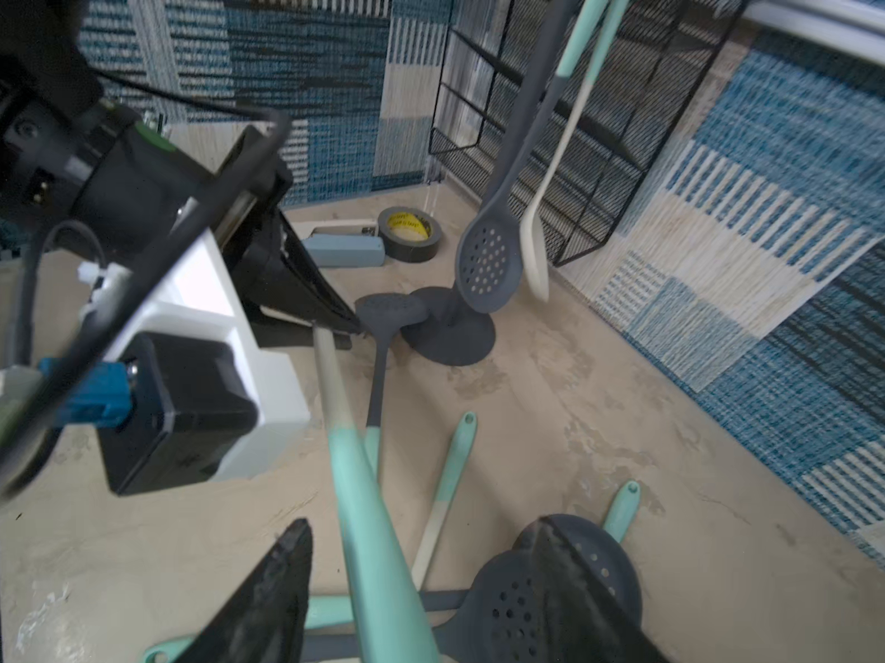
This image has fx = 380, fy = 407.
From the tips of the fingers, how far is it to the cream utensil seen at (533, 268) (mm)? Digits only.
349
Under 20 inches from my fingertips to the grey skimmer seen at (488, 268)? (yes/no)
Yes.
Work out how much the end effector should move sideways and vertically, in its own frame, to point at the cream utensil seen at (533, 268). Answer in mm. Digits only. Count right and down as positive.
115, 35
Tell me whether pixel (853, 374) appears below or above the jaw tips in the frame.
Above.
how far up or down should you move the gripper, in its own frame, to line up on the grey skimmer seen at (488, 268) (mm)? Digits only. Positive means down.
42
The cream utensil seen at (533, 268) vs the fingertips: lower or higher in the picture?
Higher.
